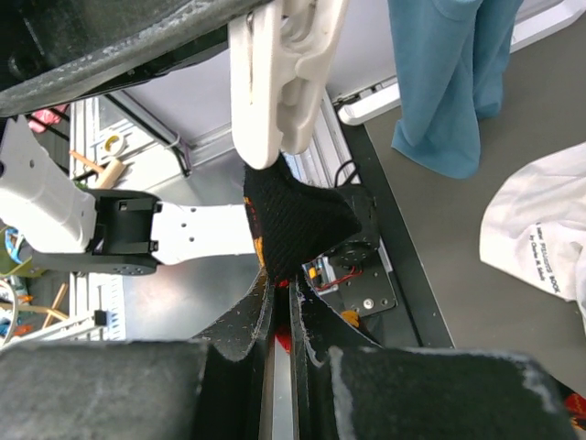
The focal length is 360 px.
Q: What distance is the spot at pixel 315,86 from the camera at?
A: 7.2 centimetres
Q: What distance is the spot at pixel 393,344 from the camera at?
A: 47.4 centimetres
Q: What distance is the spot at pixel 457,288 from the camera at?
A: 47.1 centimetres
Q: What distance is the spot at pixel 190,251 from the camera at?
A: 40.2 centimetres
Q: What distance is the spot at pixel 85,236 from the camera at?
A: 37.4 centimetres
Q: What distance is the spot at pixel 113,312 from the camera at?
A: 64.5 centimetres
